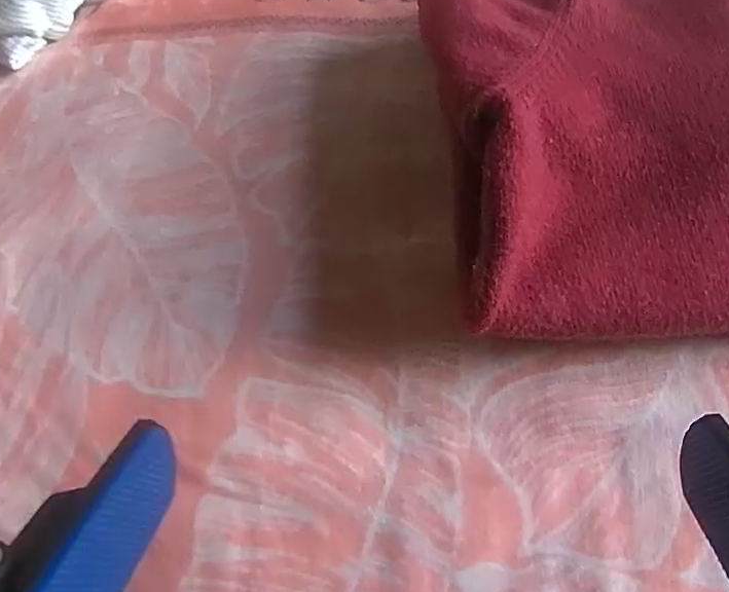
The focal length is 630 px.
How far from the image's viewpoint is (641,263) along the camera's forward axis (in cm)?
26.1

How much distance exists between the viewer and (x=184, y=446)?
0.28 metres

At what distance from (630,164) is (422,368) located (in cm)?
14.3

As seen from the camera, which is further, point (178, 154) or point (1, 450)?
point (178, 154)

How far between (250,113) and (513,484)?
0.29 m

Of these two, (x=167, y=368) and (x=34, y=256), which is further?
(x=34, y=256)

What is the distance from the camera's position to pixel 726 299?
0.817ft

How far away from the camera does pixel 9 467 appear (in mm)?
285

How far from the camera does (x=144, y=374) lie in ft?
1.01

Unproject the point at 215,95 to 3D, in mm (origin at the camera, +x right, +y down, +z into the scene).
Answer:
(-108, -140, 425)

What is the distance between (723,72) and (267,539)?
33.7 cm

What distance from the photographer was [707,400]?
0.26 meters

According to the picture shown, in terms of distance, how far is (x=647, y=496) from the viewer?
0.24 metres

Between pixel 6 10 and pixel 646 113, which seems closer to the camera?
pixel 646 113

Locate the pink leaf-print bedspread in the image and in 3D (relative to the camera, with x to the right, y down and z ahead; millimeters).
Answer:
(37, 261), at (-206, -18, 359)

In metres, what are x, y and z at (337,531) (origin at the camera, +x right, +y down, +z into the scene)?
(-0.013, 0.100, 0.256)

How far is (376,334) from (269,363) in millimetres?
54

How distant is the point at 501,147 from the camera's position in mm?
263
